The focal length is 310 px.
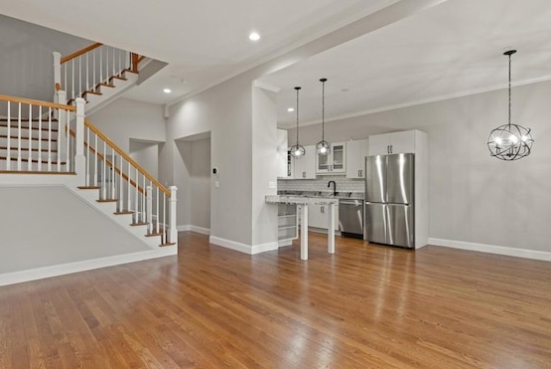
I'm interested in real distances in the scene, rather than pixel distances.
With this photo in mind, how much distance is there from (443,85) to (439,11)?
2.65m

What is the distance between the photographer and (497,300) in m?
3.36

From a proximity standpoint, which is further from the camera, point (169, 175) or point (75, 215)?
point (169, 175)

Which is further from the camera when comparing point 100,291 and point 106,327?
point 100,291

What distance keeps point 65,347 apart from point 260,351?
4.70 feet

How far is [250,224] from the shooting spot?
17.2ft

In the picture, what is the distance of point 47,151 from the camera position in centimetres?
469

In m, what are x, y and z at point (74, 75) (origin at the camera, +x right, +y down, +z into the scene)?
(-4.16, -2.26, 6.08)

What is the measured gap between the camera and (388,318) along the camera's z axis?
284 centimetres

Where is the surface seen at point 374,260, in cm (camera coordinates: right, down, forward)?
(157, 120, 503)

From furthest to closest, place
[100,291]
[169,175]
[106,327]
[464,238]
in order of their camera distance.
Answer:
[169,175] > [464,238] > [100,291] > [106,327]

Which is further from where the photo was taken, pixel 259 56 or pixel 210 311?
pixel 259 56

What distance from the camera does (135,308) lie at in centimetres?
290

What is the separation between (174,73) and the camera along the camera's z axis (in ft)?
17.7

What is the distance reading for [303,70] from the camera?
15.0 feet

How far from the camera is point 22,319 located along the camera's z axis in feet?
8.63

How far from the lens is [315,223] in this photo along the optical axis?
25.4 ft

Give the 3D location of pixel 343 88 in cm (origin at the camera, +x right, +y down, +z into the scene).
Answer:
(118, -171, 546)

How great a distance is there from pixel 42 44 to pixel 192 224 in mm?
5180

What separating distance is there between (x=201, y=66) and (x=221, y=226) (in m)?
2.92

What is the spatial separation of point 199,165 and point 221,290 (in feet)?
14.8

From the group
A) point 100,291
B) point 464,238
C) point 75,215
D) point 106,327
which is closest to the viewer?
point 106,327

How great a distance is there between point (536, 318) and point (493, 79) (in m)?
3.82
